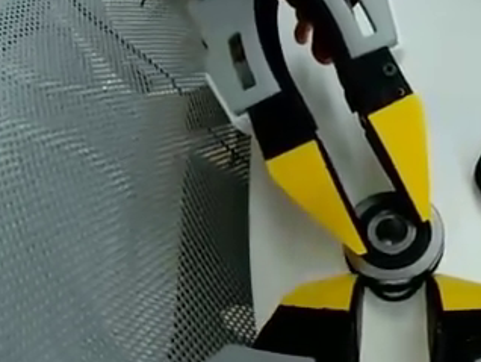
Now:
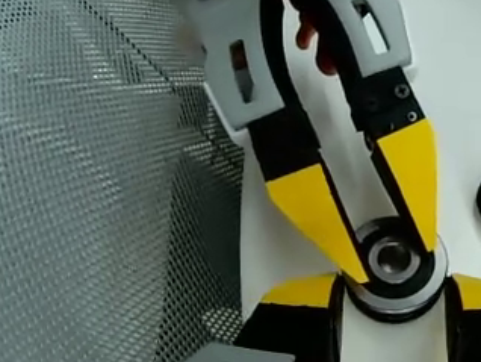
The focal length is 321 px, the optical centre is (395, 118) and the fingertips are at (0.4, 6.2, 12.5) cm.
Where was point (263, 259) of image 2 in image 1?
[271, 246]
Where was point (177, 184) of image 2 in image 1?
[188, 179]
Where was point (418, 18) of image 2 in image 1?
[412, 6]
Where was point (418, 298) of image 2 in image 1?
[416, 268]
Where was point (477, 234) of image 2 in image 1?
[476, 207]
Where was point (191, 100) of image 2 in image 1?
[197, 100]
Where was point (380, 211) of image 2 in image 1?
[378, 187]
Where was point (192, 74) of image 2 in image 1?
[197, 75]
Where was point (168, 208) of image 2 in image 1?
[179, 202]
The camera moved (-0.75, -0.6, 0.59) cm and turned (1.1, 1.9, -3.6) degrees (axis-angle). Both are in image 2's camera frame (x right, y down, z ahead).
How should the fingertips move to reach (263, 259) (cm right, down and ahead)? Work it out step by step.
Match in image 1: (271, 246)
Lens distortion: too large to triangulate
Depth by eye ~ 13.1 cm
Right of the camera ~ -6.2 cm
Down from the camera ~ 6.6 cm
Offset = (right, down, depth) - fingertips = (-6.2, 6.6, 13.1) - (0.4, 6.2, 12.5) = (-6.6, 0.4, 0.6) cm
Between the fingers? no
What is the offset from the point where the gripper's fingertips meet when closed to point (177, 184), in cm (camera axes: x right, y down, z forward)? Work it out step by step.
Match in image 1: (188, 179)
Lens distortion: too large to triangulate
Depth by eye ~ 14.8 cm
Right of the camera ~ -12.3 cm
Down from the camera ~ 3.7 cm
Offset = (right, down, depth) - fingertips = (-12.3, 3.7, 14.8) - (0.4, 6.2, 12.5) = (-12.7, -2.5, 2.3) cm
Between the fingers? no
